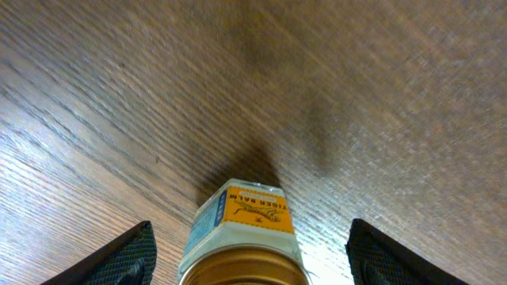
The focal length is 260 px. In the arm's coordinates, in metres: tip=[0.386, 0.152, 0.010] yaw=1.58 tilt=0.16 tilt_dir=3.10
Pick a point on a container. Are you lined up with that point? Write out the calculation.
Container: at (242, 248)
Spot straight below the gripper: (251, 204)
Error right in the picture ≈ -0.002 m
Error up in the picture ≈ 0.012 m, after correcting for the viewing angle (in raw pixels, the point is below the landing spot)
Picture right, in the arm's axes = (cos(yaw), sin(yaw)) = (cos(1.58), sin(1.58)) = (-0.009, 1.000)
Picture up, in the arm's axes = (-sin(yaw), cos(yaw)) = (-1.000, -0.009)
Move = error right × picture right + error up × picture up = -0.002 × (-0.009, 1.000) + 0.012 × (-1.000, -0.009) = (-0.012, -0.002) m
New position = tip + move = (0.386, 0.152) + (-0.012, -0.002) = (0.374, 0.150) m
Distance to move = √((-0.012)² + (-0.002)²) = 0.012 m
Lined up (within 0.02 m)? 0.012 < 0.02, so yes
